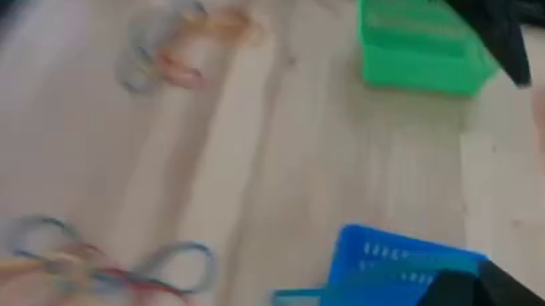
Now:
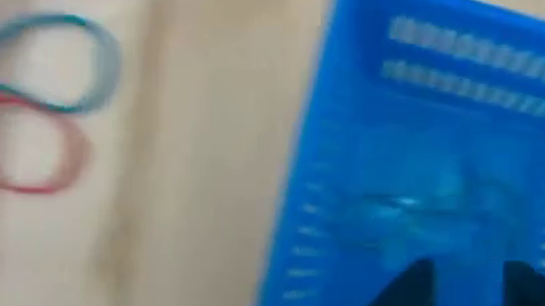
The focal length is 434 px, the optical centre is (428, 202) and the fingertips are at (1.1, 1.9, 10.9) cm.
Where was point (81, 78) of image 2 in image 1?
[197, 275]
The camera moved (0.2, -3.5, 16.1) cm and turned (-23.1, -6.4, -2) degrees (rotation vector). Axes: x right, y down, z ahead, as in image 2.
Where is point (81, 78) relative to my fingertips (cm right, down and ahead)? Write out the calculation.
Same point in image 1: (197, 275)
Lens distortion: small
Without the rotation = (197, 275) rotated by (23.1, 6.4, 2) degrees = (254, 91)
Shift in x = 254 - 81 = 173 px
Pixels from centre = 254 - 428 = -174 px
Depth = (focal length * move right - pixels from centre * move ahead) / shift = (434 * 0.2 - (-174) * 16.1) / 173 = (86.8 - (-2801.4)) / 173 = 2888.2 / 173 = 16.7 cm
Right of the camera ~ -13.6 cm
Down from the camera ~ -4.8 cm
Offset = (right, down, depth) - fingertips = (-13.6, -4.8, 16.7) - (1.1, 1.9, 10.9) = (-14.7, -6.7, 5.8) cm
If I closed now, would that point be between the fingertips? no
